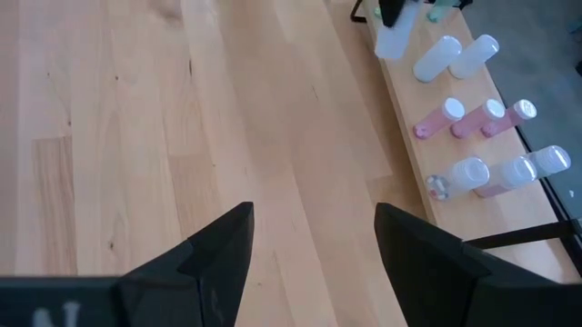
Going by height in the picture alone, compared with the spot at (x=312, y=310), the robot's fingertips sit higher.
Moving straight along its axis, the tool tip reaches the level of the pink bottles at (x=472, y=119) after 0.276 m.
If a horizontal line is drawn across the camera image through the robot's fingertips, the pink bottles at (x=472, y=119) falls above it.
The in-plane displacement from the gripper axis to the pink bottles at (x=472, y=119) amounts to 0.220 m right and 0.025 m down.
